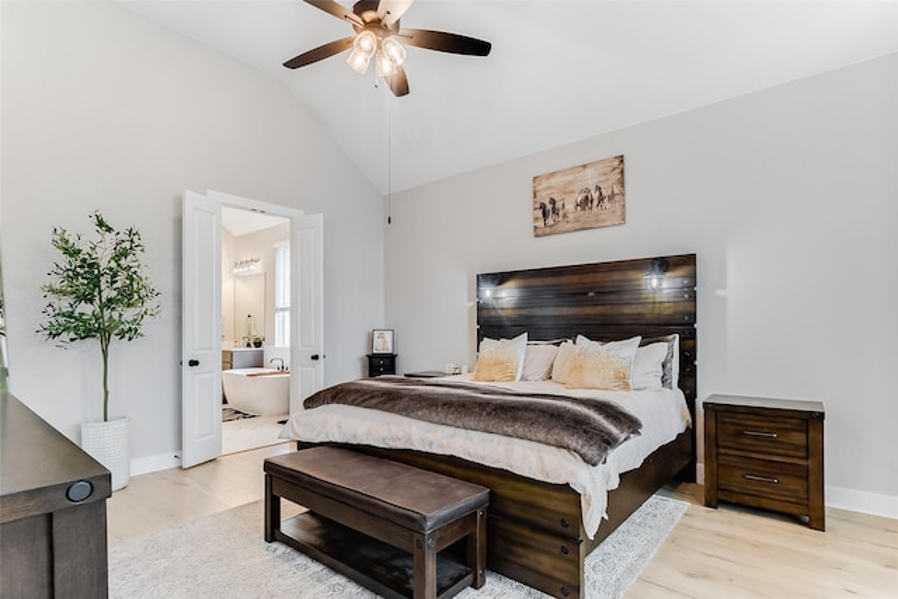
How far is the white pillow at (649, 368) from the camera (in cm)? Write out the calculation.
Edge pixels: (653, 343), (645, 389)
Physical size ≈ 34.4 cm
Size in the image = sqrt((653 - 645)^2 + (389 - 343)^2) = 47 px
Focal length ≈ 470 px
Distance = focal length * physical size / size in the image = 470 * 34.4 / 47 = 344.0 cm
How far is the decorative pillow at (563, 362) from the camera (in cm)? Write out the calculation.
Edge pixels: (569, 340), (556, 383)
Physical size ≈ 36.5 cm
Size in the image = sqrt((569 - 556)^2 + (383 - 340)^2) = 45 px
Distance = focal length * physical size / size in the image = 470 * 36.5 / 45 = 381.2 cm
